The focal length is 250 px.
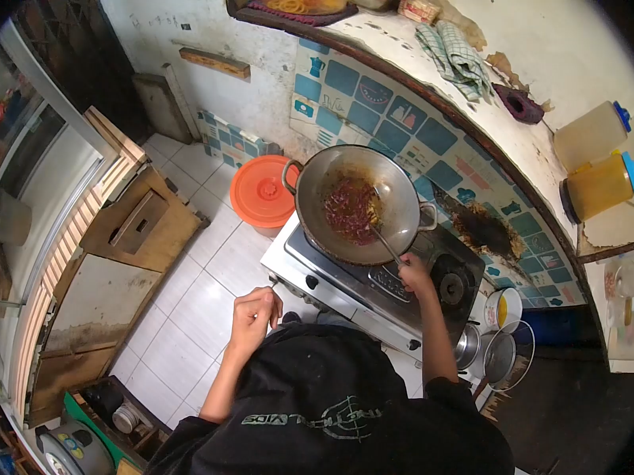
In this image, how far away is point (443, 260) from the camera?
83.1 cm

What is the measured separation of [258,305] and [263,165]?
99.9cm

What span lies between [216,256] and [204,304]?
12.59 inches

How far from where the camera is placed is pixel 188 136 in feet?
5.172

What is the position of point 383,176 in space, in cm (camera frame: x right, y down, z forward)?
(22.0, -20.3, 77.0)

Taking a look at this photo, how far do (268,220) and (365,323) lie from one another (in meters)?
0.634

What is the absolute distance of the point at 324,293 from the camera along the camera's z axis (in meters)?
0.859

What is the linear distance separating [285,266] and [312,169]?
367 mm

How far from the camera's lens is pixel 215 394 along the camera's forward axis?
0.323 meters

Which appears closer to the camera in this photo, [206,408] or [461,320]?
[206,408]

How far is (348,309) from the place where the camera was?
871 mm

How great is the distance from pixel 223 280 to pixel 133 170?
94.8cm

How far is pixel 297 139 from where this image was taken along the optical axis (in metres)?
1.043

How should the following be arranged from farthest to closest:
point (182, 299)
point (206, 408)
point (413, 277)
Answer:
point (182, 299) > point (413, 277) > point (206, 408)

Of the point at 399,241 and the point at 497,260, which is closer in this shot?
the point at 399,241

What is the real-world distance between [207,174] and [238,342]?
5.062ft

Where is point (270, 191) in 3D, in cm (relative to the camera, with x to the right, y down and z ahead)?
(-22.8, -22.8, 116.9)

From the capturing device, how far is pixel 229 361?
0.333m

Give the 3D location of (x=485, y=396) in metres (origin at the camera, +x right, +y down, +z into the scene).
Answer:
(1.497, 1.344, 1.396)

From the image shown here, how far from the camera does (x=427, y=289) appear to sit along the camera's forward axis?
17.75 inches

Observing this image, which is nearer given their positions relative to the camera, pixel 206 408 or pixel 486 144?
pixel 486 144

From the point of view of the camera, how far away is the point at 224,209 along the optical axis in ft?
4.972

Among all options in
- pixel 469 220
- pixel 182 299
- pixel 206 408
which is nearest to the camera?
pixel 206 408
